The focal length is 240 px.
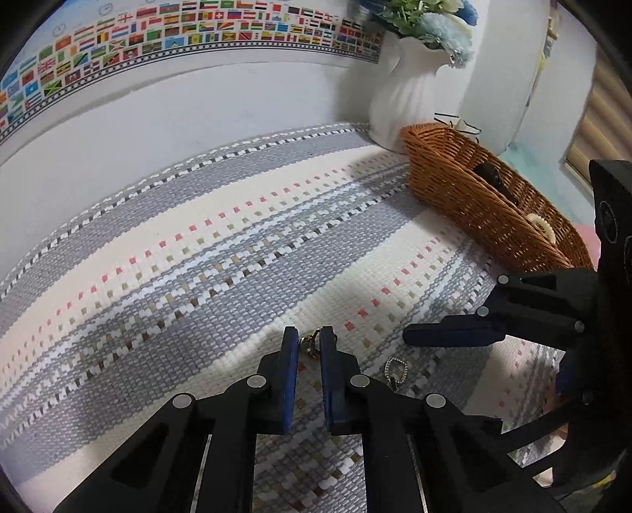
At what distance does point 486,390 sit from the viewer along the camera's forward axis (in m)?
0.118

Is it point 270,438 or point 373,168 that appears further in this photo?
point 373,168

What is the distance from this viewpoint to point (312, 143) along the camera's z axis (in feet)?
0.866

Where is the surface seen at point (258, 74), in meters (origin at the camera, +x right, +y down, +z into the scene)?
(-0.056, -0.206, 0.193)

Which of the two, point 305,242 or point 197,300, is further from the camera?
point 305,242

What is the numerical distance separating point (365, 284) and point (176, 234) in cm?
13.9

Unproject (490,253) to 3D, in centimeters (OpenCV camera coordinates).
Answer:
(18.5, -1.6, 20.1)

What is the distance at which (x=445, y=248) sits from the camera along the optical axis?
0.639 feet

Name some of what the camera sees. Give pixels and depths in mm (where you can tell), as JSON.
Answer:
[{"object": "gold earring", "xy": [310, 345], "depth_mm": 127}, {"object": "woven mat", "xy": [197, 252], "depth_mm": 154}, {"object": "pale ring", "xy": [543, 227]}, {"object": "brown wicker basket", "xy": [466, 205], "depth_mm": 186}]

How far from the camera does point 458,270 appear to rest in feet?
0.587

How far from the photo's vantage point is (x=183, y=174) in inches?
7.50

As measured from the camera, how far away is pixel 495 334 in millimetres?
97

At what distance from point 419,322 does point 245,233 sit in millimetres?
136

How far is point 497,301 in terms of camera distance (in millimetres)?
107

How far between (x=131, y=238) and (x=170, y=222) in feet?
0.111

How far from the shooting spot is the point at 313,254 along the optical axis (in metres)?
0.169

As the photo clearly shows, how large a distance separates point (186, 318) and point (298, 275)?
0.076 meters

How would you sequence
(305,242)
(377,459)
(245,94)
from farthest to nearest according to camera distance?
(245,94), (305,242), (377,459)
